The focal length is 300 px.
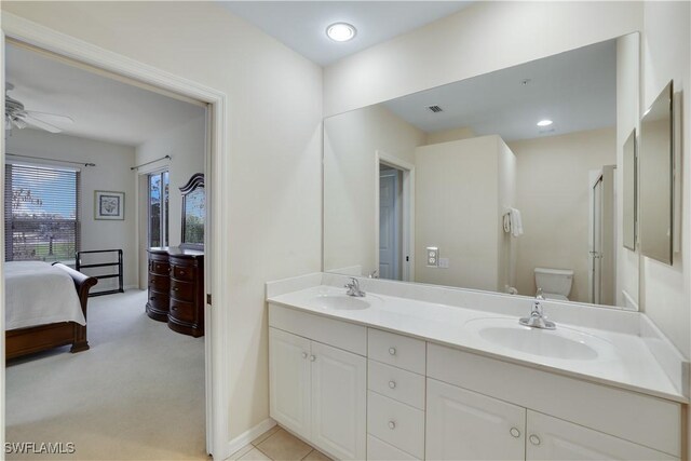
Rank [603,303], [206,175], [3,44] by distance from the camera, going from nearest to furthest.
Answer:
[3,44]
[603,303]
[206,175]

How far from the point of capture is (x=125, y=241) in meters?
5.72

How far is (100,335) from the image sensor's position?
3.50 meters

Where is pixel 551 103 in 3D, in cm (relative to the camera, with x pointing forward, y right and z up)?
(162, 110, 68)

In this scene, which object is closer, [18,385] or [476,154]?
[476,154]

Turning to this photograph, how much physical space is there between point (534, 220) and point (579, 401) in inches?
36.5

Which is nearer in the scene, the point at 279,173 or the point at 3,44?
the point at 3,44

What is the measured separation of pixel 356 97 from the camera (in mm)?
2219

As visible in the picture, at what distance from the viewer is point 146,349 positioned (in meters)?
3.17

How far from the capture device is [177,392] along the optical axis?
2.40 meters

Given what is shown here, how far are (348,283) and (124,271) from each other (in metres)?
5.44

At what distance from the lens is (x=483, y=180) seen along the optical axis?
1.79 m

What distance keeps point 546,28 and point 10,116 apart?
4593 mm

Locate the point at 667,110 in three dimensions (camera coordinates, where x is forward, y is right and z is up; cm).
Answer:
(95, 101, 38)

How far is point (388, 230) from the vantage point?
7.26ft

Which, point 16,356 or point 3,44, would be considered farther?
point 16,356

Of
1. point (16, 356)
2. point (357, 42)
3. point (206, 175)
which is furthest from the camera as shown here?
point (16, 356)

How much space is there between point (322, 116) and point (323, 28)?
62 centimetres

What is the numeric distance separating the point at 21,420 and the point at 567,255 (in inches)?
139

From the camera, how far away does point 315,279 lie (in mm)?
2352

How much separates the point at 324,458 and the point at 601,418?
54.2 inches

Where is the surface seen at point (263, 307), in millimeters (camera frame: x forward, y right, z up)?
(1961, -529, -497)

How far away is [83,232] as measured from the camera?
5195 mm
